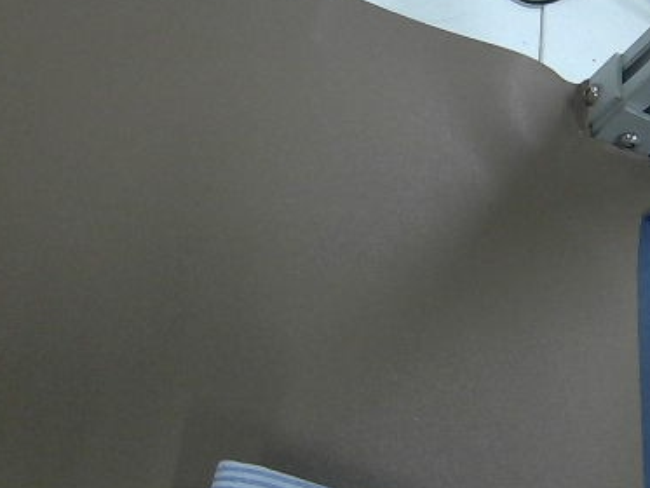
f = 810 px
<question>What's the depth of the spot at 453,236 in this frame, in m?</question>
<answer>0.305</answer>
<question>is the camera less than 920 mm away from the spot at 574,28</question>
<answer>Yes.</answer>
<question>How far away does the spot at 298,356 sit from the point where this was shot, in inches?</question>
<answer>10.3</answer>
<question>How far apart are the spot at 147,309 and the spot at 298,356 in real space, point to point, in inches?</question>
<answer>2.0</answer>
